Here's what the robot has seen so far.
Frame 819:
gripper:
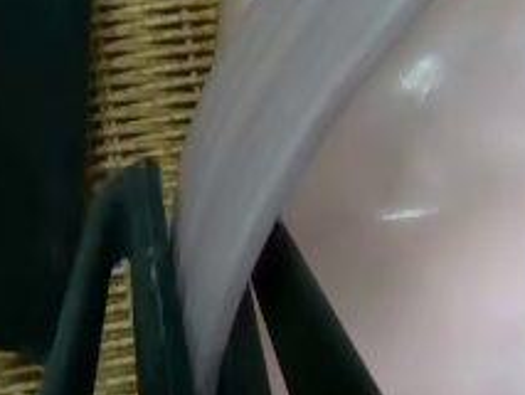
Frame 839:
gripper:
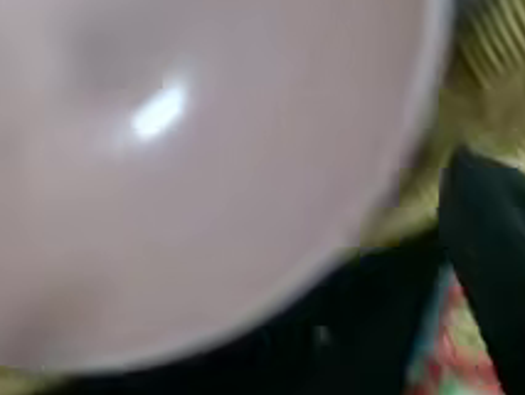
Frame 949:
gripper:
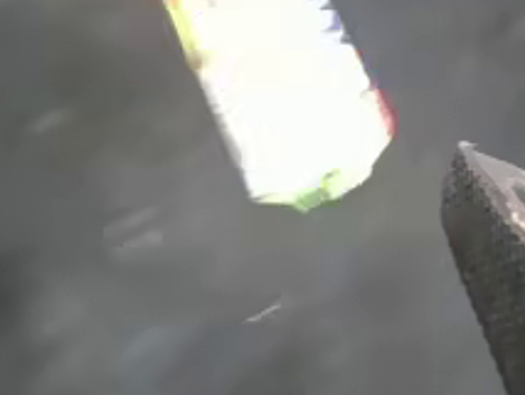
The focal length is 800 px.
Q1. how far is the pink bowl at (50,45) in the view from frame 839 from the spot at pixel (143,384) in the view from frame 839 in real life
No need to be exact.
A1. 0.11 meters

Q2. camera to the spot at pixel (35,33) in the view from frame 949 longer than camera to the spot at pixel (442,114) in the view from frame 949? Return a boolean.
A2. false

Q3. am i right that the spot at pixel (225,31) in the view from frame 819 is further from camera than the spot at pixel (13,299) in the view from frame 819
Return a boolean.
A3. true

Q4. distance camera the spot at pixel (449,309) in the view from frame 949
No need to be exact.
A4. 0.24 meters

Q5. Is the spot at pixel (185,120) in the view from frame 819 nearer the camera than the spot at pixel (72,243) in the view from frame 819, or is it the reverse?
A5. the spot at pixel (72,243) in the view from frame 819

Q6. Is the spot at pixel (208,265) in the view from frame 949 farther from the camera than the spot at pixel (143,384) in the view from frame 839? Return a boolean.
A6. false

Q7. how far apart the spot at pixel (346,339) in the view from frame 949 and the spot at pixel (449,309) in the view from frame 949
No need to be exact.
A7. 0.04 meters

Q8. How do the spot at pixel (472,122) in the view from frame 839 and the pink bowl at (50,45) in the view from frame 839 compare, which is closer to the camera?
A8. the pink bowl at (50,45) in the view from frame 839

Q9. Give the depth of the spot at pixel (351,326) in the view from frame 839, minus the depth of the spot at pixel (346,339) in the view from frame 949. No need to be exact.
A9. 0.04 meters

